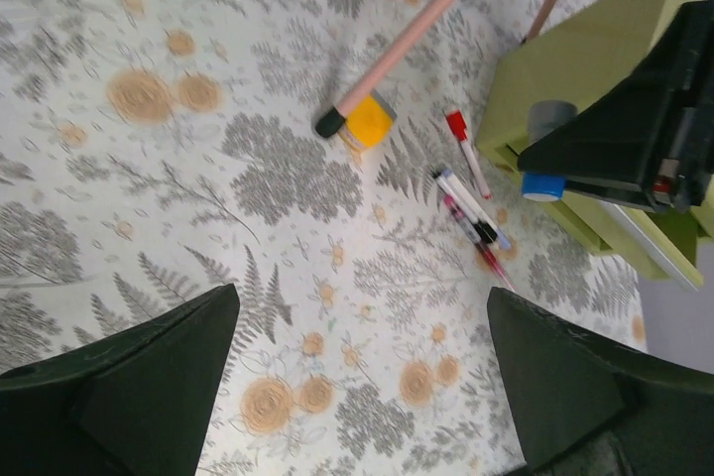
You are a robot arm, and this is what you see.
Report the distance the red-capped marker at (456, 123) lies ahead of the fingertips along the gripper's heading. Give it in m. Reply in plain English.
Depth-wise, along the approach, the red-capped marker at (456, 123) lies in front of the fingers by 0.322 m.

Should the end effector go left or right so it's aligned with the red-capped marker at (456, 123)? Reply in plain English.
Relative to my fingers, the red-capped marker at (456, 123) is on my right.

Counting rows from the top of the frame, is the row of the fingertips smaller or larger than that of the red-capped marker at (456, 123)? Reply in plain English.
The row number is larger for the fingertips.

